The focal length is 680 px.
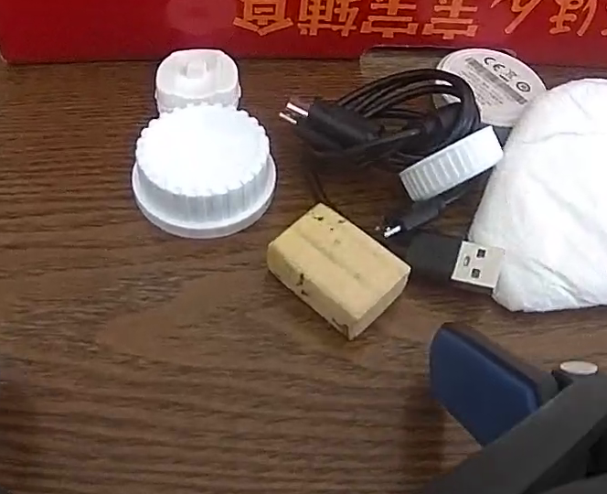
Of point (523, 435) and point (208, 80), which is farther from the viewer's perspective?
point (208, 80)

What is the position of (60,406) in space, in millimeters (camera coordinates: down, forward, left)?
(40, 154, 57)

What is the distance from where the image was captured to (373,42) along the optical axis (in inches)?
9.08

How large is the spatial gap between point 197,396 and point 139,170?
2.53 inches

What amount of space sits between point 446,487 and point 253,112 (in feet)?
0.542

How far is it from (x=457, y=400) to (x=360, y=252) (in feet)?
0.177

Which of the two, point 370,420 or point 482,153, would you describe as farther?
point 482,153

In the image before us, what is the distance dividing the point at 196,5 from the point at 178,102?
0.034 m

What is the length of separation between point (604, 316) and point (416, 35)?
11.5 centimetres

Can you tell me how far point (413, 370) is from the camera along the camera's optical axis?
0.550ft

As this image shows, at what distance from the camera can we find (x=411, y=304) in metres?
0.179

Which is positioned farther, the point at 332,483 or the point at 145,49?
the point at 145,49

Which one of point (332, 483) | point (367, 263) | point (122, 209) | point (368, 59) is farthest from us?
point (368, 59)

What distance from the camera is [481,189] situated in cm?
20.5

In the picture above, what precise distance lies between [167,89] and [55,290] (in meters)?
0.075

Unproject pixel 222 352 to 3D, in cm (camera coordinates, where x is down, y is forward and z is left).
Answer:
(2.6, 16.7, 2.0)

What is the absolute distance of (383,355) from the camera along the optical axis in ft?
0.556

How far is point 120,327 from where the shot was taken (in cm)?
16.9

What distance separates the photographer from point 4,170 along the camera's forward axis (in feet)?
0.647

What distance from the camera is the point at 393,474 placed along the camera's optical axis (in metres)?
0.151

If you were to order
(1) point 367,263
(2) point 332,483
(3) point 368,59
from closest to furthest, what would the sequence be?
(2) point 332,483
(1) point 367,263
(3) point 368,59

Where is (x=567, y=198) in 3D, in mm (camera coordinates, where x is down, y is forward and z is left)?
(-12, 187, -77)

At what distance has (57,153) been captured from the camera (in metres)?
0.203
